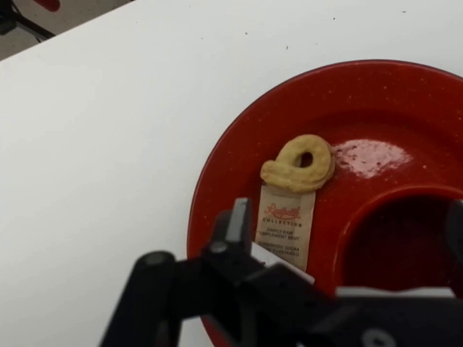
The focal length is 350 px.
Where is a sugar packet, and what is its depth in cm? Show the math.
Location: (285, 221)
Edge pixels: (257, 223), (311, 230)
Size in pixels = √((311 - 257)² + (230 - 223)²) = 54 px
Real size ≈ 4.1 cm
Distance = focal length × real size / size in pixels = 350 × 4.1 / 54 = 26.6 cm
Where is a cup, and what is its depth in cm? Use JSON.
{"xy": [400, 231], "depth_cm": 25.6}
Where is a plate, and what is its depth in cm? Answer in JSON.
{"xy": [382, 91], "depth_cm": 24.9}
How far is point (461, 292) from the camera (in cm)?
23.6
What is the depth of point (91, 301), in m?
0.308
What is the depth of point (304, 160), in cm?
26.5
